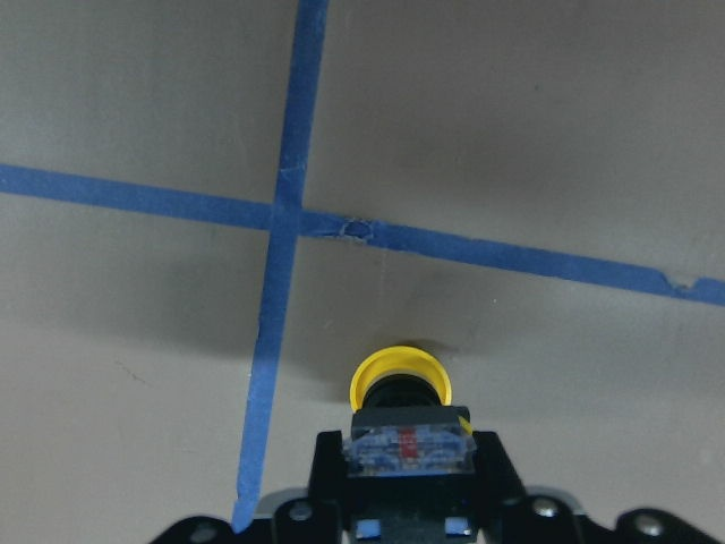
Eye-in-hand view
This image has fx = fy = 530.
Tell me the distance from the camera to the spot at (x=410, y=336). Report lengths in mm.

207

camera to the spot at (x=169, y=510) distance pls
Report lengths in mm.

229

Is the camera closer to the spot at (x=467, y=423) than to the spot at (x=304, y=124)? Reply YES or NO.

YES

Quick one: depth of the spot at (x=329, y=263)? Report lengths in mm.

199

The spot at (x=576, y=359) is how far from the camera? Report lengths in mm.

211

